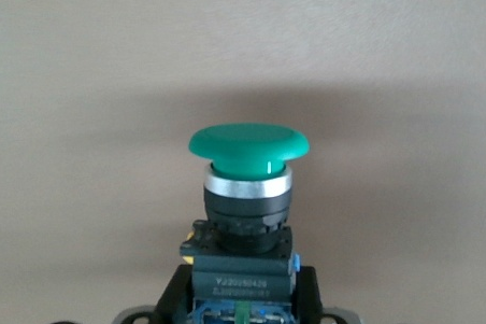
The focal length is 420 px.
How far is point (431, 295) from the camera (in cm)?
23.3
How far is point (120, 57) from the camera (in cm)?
22.0
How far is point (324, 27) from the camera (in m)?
0.211
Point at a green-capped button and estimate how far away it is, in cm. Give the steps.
Pixel: (245, 151)
Edges: (191, 151), (306, 151)
Size in pixels = 306 − 191 = 115 px
Physical size ≈ 3.9 cm
Distance = focal length × physical size ÷ size in pixels = 420 × 3.9 ÷ 115 = 14.2 cm
